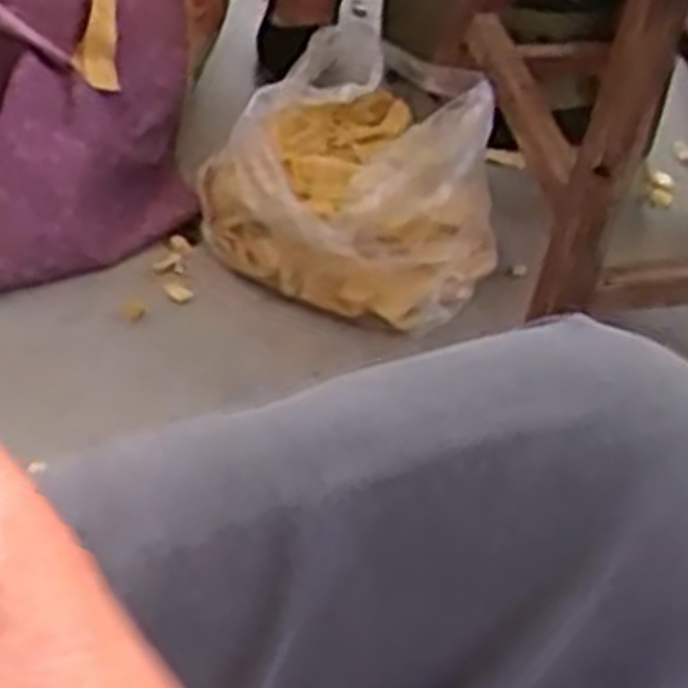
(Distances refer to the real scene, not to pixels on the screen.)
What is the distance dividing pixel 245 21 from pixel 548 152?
667 millimetres

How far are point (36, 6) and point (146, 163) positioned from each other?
0.551 feet

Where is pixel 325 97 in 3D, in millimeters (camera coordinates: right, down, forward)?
(-18, -226, 1176)

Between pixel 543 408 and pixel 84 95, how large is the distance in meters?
0.806

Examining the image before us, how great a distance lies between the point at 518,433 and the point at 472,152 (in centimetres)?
75.7

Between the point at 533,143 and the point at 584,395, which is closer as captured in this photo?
the point at 584,395

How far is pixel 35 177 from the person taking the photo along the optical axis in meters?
1.061

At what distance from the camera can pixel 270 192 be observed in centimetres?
107.3

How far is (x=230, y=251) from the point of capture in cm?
111.1

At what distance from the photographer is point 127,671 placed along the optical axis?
0.704 feet

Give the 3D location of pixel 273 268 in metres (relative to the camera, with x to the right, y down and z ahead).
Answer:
(-0.060, -0.064, 1.089)

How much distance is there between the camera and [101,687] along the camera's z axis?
0.209m

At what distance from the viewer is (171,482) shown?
1.163 ft

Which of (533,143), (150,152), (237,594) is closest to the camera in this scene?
(237,594)

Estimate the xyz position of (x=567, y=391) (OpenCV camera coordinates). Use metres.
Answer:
(0.063, 0.013, 0.364)

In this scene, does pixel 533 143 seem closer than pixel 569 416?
No

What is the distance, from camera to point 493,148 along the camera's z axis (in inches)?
49.94

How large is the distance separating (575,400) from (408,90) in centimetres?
87.4

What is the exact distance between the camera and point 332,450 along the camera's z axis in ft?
1.162

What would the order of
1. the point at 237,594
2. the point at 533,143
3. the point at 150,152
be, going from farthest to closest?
the point at 150,152 → the point at 533,143 → the point at 237,594

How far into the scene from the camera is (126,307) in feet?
3.503

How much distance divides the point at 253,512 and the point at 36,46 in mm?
824
